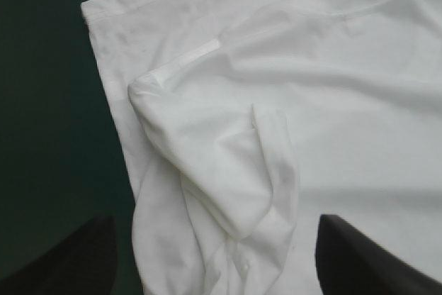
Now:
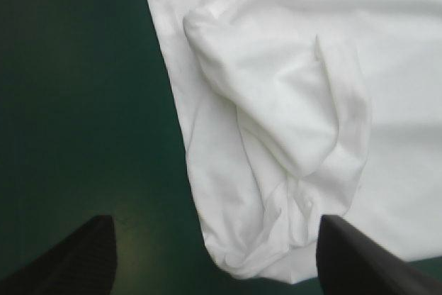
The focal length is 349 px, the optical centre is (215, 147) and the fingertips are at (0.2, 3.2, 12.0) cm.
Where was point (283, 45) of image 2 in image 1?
[221, 112]
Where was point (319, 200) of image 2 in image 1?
[254, 263]
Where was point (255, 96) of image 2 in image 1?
[195, 161]
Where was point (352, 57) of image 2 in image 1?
[282, 126]
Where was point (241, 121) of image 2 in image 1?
[184, 184]
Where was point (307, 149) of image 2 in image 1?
[244, 212]
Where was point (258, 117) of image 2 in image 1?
[197, 181]
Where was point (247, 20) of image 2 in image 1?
[189, 89]
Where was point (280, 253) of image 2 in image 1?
out of view
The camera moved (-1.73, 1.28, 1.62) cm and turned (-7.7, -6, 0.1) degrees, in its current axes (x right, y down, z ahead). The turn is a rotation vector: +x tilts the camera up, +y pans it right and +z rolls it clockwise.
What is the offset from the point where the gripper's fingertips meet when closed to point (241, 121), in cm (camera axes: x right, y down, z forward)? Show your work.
Same point in image 1: (184, 184)
Lens distortion: small
With the camera's turn undone = (184, 184) rotated by (7.7, 6, -0.1) degrees = (221, 137)
Parallax in x = 221 - 241 = -20 px
Pixels from centre = 221 - 215 = 6 px
Depth = (focal length * move right - pixels from centre * move ahead) / parallax = (349 * (-1.73) - 6 * 1.62) / (-20) = (-603.77 - 9.72) / (-20) = -613.49 / (-20) = 30.7 cm
Right of the camera = (x - centre x) * depth / focal length = (241 - 215) * 30.7 / 349 = 2.3 cm
Down from the camera = (y - centre y) * depth / focal length = (121 - 147) * 30.7 / 349 = -2.3 cm
Offset = (right, down, depth) - fingertips = (2.3, -2.3, 30.7) - (0.2, 3.2, 12.0) = (2.1, -5.5, 18.7) cm
Would the fingertips close on that exact spot? no
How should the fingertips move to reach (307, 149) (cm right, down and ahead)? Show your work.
Same point in image 1: (244, 212)
Lens distortion: small
With the camera's turn undone = (244, 212) rotated by (7.7, 6, -0.1) degrees = (281, 165)
Parallax in x = 281 - 307 = -26 px
Pixels from centre = 281 - 215 = 66 px
Depth = (focal length * move right - pixels from centre * move ahead) / parallax = (349 * (-1.73) - 66 * 1.62) / (-26) = (-603.77 - 106.92) / (-26) = -710.69 / (-26) = 27.3 cm
Right of the camera = (x - centre x) * depth / focal length = (307 - 215) * 27.3 / 349 = 7.2 cm
Down from the camera = (y - centre y) * depth / focal length = (149 - 147) * 27.3 / 349 = 0.2 cm
Offset = (right, down, depth) - fingertips = (7.2, 0.2, 27.3) - (0.2, 3.2, 12.0) = (7.0, -3.0, 15.3) cm
Would the fingertips close on that exact spot? no
